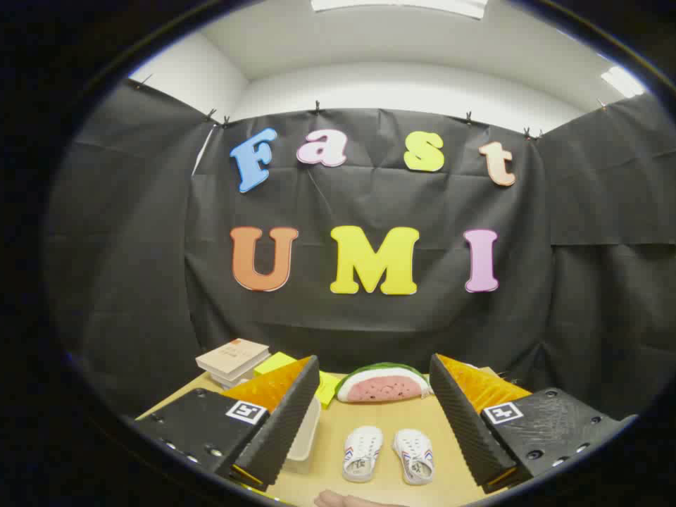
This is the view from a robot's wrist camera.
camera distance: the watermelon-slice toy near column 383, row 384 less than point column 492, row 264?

yes

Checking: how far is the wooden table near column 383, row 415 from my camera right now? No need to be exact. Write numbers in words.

forty-six centimetres

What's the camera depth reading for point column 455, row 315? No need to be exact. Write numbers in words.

seventy-nine centimetres

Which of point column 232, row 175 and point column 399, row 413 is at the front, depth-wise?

point column 399, row 413

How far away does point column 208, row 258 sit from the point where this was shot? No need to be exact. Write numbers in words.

ninety-six centimetres

